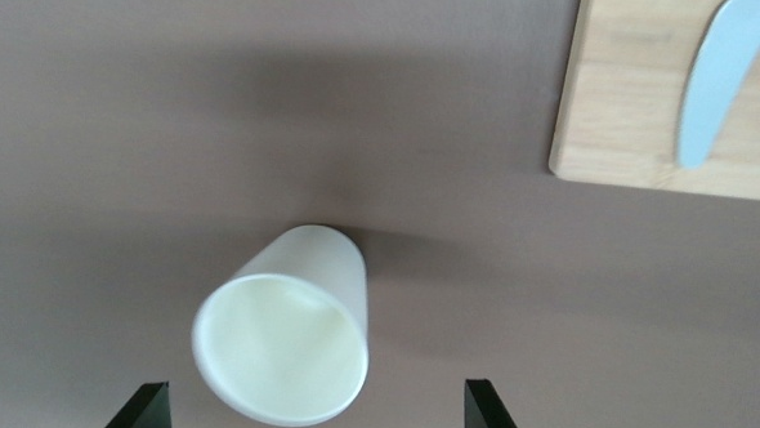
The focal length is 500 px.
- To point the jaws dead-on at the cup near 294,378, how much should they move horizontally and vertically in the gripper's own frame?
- 15 mm left, then 28 mm down
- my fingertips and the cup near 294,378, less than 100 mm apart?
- yes
